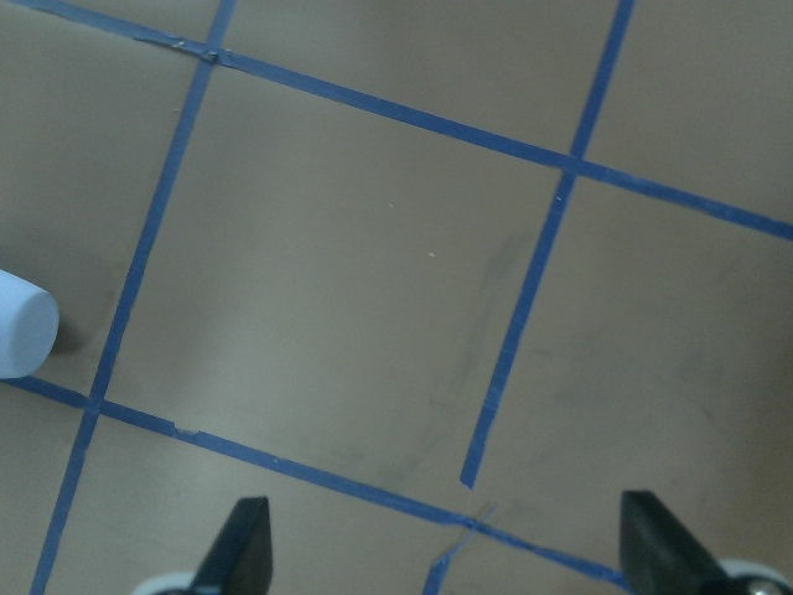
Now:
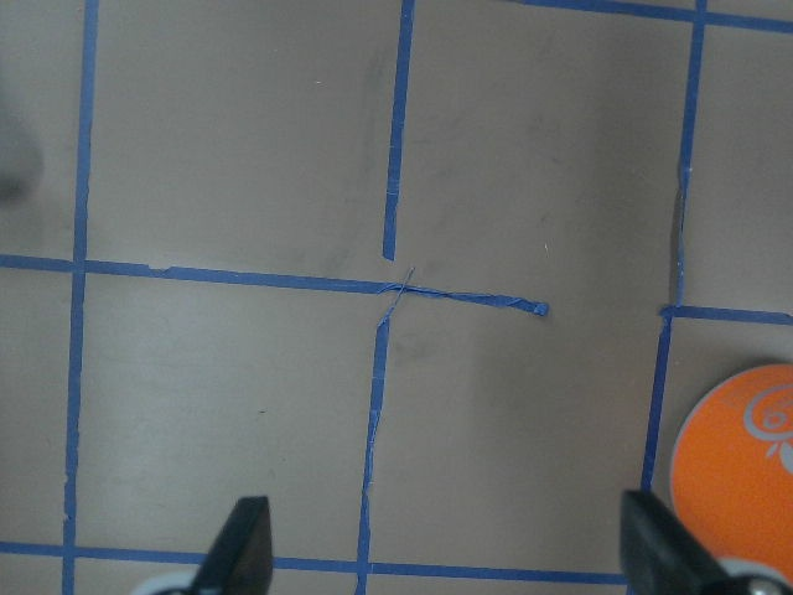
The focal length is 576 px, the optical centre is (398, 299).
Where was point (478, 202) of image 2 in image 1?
[596, 442]
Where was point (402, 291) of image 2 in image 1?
[473, 529]
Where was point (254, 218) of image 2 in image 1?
[314, 397]
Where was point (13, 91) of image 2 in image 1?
[72, 183]
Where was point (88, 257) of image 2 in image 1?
[107, 396]
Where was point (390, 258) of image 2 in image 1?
[469, 484]
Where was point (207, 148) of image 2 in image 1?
[279, 300]
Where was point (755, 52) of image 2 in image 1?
out of view
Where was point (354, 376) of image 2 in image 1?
out of view
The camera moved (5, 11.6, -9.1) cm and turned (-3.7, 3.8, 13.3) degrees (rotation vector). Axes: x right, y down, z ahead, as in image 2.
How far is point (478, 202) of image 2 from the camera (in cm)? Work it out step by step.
In image 1: (596, 442)
Lens distortion: small
Without the rotation = (596, 442) rotated by (3.7, -3.8, -13.3) degrees = (575, 358)
Shift in y = 358 - 202 = 156 px
Pixels from centre = 358 - 299 = 59 px
Depth = (focal length * move down - pixels from centre * move ahead) / shift = (576 * 11.6 - 59 * (-9.1)) / 156 = (6681.6 - (-536.9)) / 156 = 7218.5 / 156 = 46.3 cm
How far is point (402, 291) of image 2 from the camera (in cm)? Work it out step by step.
In image 1: (473, 529)
Lens distortion: small
Without the rotation = (473, 529) rotated by (3.7, -3.8, -13.3) degrees = (479, 467)
Shift in y = 467 - 291 = 176 px
Pixels from centre = 467 - 299 = 168 px
Depth = (focal length * move down - pixels from centre * move ahead) / shift = (576 * 11.6 - 168 * (-9.1)) / 176 = (6681.6 - (-1528.8)) / 176 = 8210.4 / 176 = 46.6 cm
